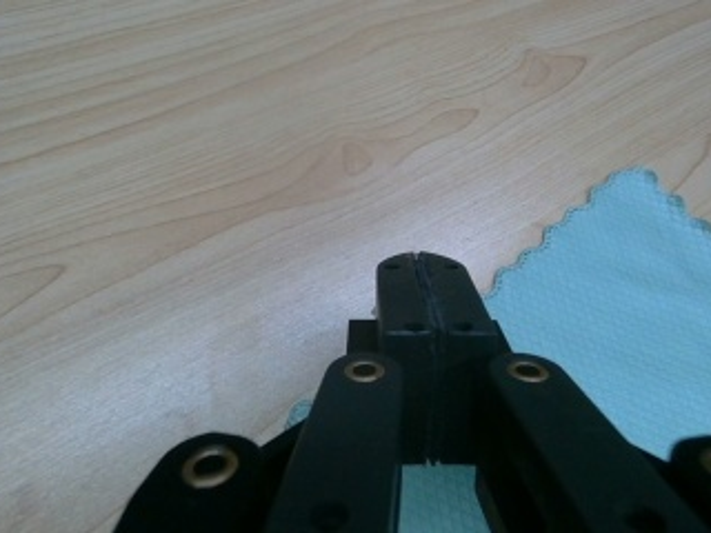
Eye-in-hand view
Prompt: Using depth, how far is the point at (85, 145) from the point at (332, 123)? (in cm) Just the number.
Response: 9.1

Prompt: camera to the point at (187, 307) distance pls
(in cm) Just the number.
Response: 15.2

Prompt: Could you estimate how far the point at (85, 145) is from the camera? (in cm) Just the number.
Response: 17.8

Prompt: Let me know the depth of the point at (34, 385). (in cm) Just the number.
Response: 13.8

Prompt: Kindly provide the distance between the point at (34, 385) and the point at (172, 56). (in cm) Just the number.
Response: 13.7

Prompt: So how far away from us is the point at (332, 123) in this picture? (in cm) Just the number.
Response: 19.1

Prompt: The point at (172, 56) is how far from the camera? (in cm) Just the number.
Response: 20.2

